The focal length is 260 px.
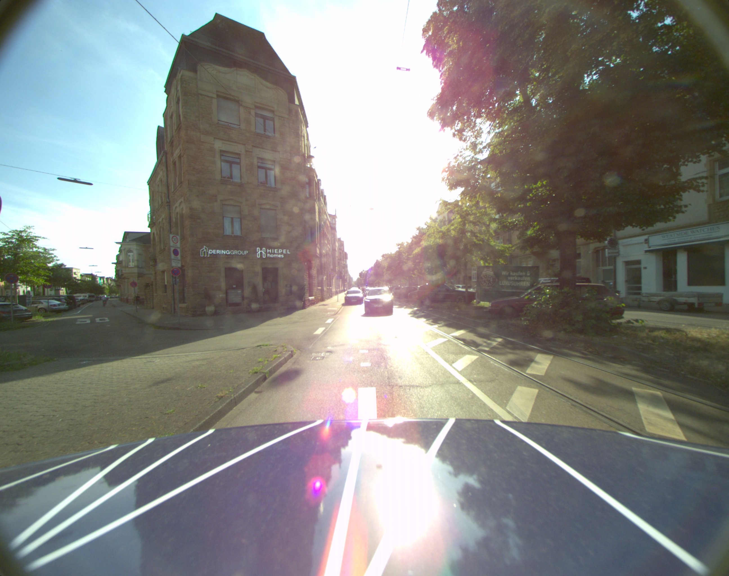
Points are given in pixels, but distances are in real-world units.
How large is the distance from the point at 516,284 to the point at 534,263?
1764 centimetres

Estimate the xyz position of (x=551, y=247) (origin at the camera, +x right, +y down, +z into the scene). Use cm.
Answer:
(557, -129, 770)

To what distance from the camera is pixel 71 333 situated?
12618mm

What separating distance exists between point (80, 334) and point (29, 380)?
950cm

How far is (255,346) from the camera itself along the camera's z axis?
8.00 metres

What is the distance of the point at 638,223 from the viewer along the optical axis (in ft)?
20.1

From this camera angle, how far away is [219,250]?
16.3 metres

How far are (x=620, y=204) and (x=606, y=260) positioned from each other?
1660 cm

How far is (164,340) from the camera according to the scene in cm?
952

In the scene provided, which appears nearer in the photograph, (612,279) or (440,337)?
(440,337)

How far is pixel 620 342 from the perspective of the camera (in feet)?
18.8

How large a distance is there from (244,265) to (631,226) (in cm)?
1812

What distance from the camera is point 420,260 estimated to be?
22.4 m

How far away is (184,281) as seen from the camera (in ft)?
60.1

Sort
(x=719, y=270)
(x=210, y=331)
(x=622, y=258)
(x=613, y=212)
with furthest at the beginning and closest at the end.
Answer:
(x=622, y=258) > (x=719, y=270) > (x=210, y=331) > (x=613, y=212)

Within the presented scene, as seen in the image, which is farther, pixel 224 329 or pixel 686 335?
pixel 224 329

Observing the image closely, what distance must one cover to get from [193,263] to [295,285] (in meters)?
6.30

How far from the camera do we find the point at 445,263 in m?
17.0

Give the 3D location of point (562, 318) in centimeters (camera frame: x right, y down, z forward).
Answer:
(511, 72, 664)

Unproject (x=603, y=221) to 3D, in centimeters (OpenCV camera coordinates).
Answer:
(543, -159, 584)

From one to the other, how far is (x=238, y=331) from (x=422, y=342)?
8174mm

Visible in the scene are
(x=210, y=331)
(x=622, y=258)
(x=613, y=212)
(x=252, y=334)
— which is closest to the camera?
(x=613, y=212)

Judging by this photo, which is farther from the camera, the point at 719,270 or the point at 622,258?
the point at 622,258
